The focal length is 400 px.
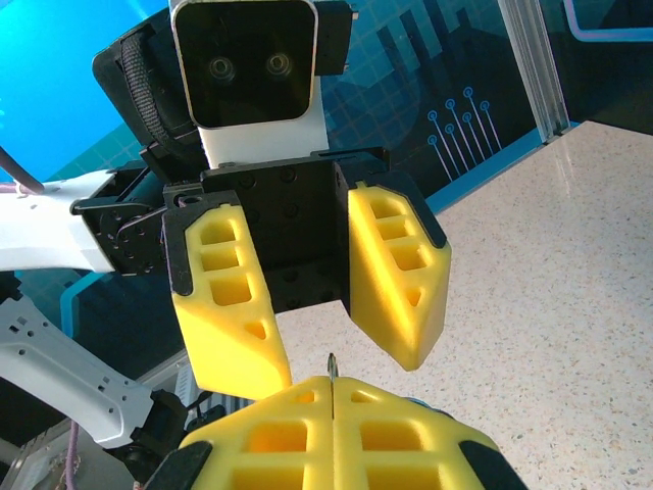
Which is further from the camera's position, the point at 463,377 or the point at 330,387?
the point at 463,377

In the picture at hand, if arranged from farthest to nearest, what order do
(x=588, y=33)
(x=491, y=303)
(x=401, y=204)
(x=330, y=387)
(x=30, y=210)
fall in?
(x=588, y=33)
(x=491, y=303)
(x=30, y=210)
(x=401, y=204)
(x=330, y=387)

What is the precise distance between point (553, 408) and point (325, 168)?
358 mm

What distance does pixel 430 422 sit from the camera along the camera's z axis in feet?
0.224

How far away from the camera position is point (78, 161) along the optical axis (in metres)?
0.633

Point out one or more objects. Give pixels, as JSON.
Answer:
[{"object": "ring", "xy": [332, 365]}]

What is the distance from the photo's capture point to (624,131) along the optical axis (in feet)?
1.986

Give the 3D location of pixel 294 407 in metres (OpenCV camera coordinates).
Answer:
(-0.006, 0.030, 0.075)

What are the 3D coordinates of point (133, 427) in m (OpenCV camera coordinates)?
(-0.219, 0.200, 0.445)

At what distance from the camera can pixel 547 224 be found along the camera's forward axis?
1.813 feet

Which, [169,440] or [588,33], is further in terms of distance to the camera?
[588,33]

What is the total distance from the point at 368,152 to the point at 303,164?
0.123ft

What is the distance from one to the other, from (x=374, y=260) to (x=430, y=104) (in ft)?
2.124

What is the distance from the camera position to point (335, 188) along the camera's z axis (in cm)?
16.2

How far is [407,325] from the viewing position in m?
0.110

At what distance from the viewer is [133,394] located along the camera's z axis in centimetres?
46.4

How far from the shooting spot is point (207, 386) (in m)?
0.113

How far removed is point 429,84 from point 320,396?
70.1 cm
